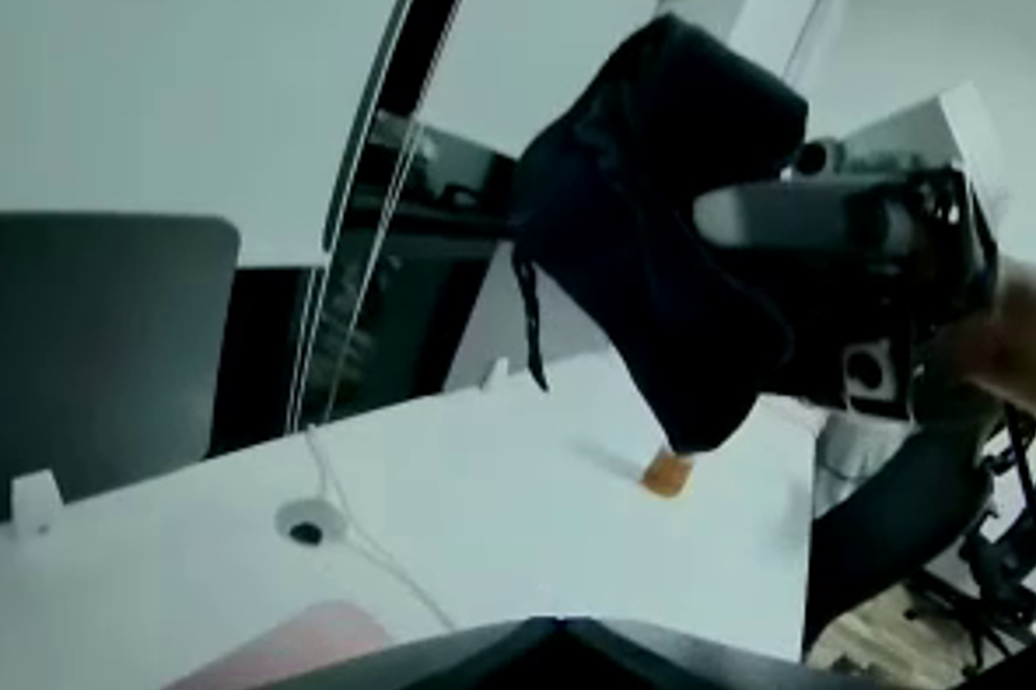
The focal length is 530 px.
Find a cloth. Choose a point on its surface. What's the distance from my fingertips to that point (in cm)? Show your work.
Where the fingertips would meet: at (590, 612), depth ≈ 11.0 cm
Cloth: at (659, 264), depth ≈ 17.5 cm
Forward = object depth − fingertip depth = 17.5 − 11.0 = 6.5 cm
Right of the fingertips ≈ 2.8 cm
Down from the fingertips ≈ -8.9 cm
Straight-line distance = √(forward² + right² + down²) = √(6.5² + 2.8² + (-8.9)²) = 11.4 cm
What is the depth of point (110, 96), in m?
0.354
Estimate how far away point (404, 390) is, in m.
1.178
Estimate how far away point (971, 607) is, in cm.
224.1
